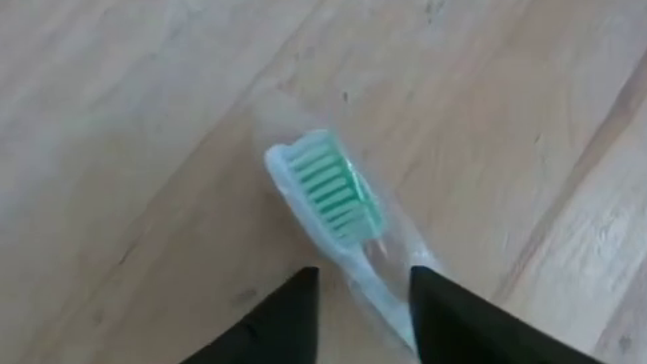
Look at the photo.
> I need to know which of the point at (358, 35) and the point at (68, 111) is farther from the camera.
point at (358, 35)
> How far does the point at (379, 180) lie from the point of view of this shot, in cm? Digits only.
11.4
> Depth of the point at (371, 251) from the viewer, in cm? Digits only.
11.2
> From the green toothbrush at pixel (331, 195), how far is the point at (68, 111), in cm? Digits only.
5.9
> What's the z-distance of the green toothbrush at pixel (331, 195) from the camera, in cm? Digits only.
10.4
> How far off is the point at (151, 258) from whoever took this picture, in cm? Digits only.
9.4
